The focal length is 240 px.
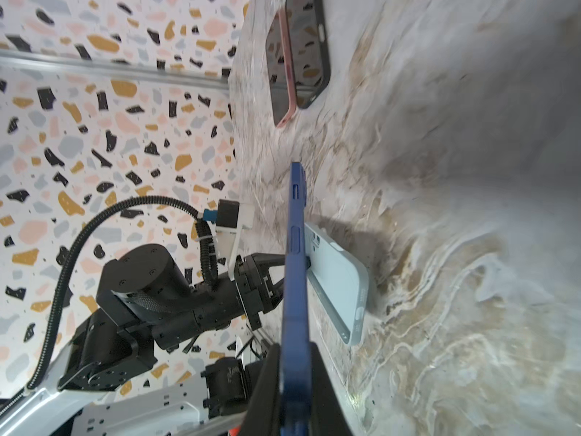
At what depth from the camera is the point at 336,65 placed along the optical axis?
26.2 cm

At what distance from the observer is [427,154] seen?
0.565ft

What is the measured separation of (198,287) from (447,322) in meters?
0.26

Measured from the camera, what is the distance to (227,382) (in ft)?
1.54

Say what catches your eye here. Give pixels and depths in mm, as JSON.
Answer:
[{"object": "phone", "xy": [296, 264], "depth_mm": 86}]

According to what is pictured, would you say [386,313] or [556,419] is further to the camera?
[386,313]

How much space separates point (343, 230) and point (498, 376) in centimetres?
16.4

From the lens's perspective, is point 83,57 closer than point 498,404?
No

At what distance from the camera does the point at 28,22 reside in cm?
56.5

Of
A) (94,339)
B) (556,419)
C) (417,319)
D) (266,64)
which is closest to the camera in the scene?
(556,419)

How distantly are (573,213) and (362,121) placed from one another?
6.29 inches

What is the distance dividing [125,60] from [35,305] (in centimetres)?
66.5

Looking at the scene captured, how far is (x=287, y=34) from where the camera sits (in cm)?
34.6

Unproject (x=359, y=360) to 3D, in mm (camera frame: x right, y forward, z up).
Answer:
(75, 264, -144)

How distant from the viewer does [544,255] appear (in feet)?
0.39

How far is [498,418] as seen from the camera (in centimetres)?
14.3

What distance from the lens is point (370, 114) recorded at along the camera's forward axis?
0.726 feet

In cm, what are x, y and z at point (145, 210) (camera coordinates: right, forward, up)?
(-43.7, 74.9, 2.2)
